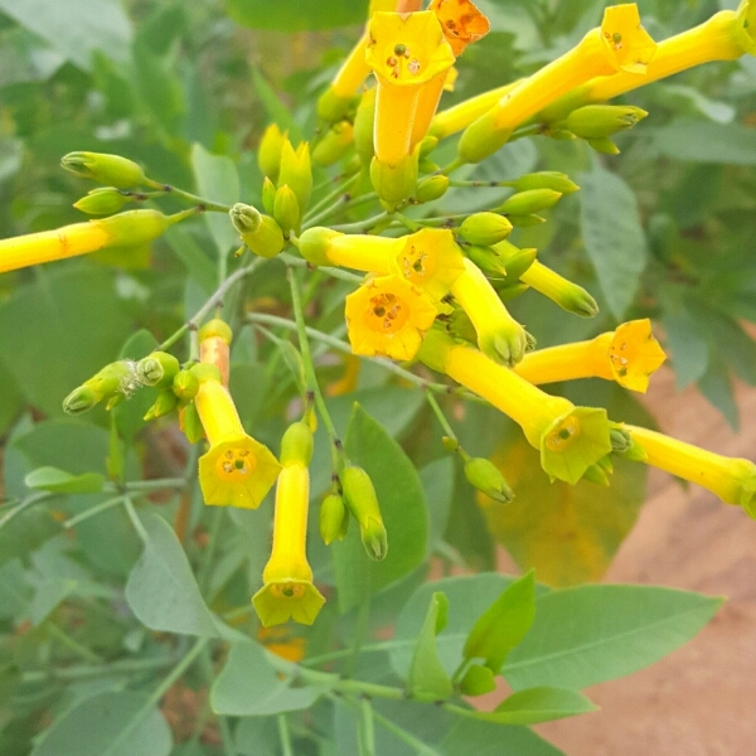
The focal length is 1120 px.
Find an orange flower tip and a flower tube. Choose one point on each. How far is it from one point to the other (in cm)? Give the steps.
Orange flower tip: pixel (388, 318), depth ≈ 16.9 cm
Flower tube: pixel (290, 541), depth ≈ 18.2 cm
Difference in the image plane ≈ 3.9 cm
Depth difference = 18.2 - 16.9 = 1.3 cm
Straight-line distance = √(difference in the image plane² + depth difference²) = √(3.9² + 1.3²) = 4.1 cm
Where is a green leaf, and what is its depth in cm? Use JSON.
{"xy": [604, 634], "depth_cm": 21.7}
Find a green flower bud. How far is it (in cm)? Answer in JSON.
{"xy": [364, 510], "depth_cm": 18.4}
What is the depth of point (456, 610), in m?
0.236
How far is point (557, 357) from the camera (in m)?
0.194
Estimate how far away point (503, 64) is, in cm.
28.2
